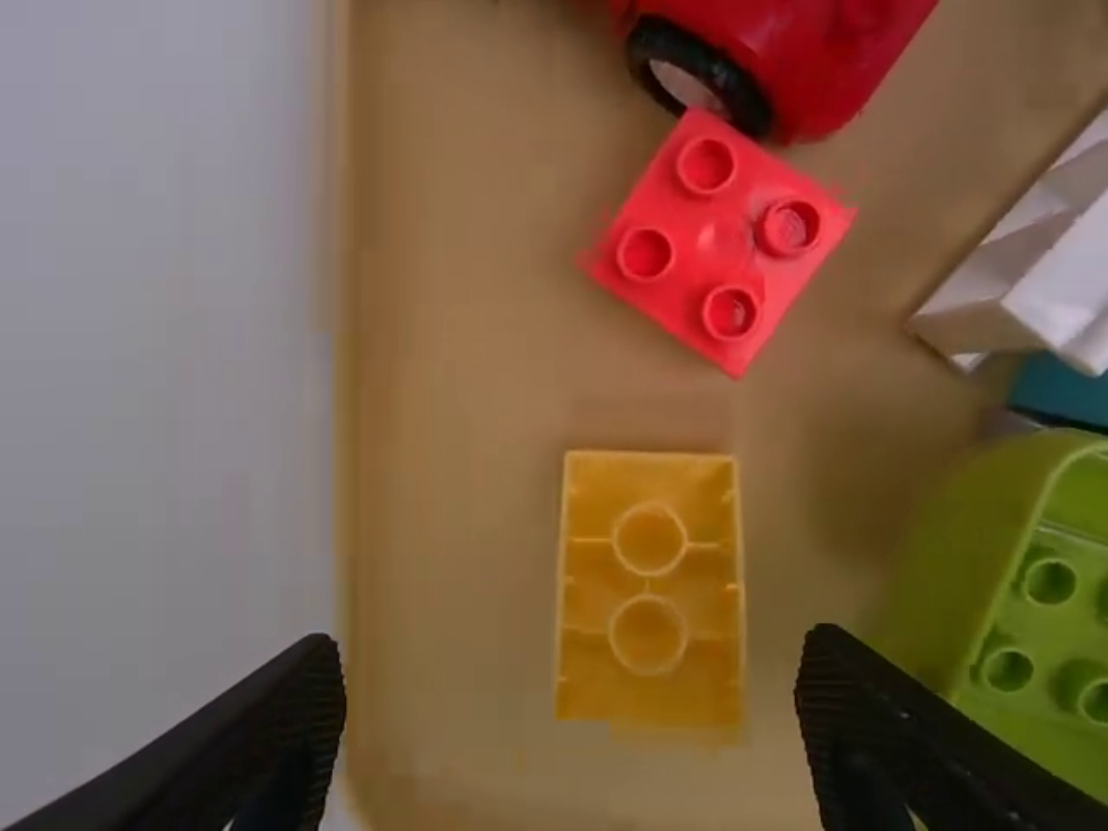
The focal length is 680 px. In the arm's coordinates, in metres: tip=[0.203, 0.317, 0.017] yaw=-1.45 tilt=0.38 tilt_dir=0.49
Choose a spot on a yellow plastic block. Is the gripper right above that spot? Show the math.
Yellow plastic block: pixel (650, 591)
Going straight down, the gripper lands at: (594, 597)
Offset right in the image ≈ 0.010 m
Offset up in the image ≈ 0.001 m
Image right, in the arm's axes = (cos(yaw), sin(yaw)) = (cos(-1.45), sin(-1.45)) = (0.121, -0.993)
Image up, in the arm's axes = (-sin(yaw), cos(yaw)) = (0.993, 0.121)
Move = offset right · image right + offset up · image up = 0.010 · (0.121, -0.993) + 0.001 · (0.993, 0.121) = (0.002, -0.010) m
Target = tip + move = (0.203, 0.317) + (0.002, -0.010) = (0.205, 0.307) m
Distance to move = √(0.002² + (-0.010)²) = 0.010 m
Lined up (within 0.02 m)? 0.010 < 0.02, so yes
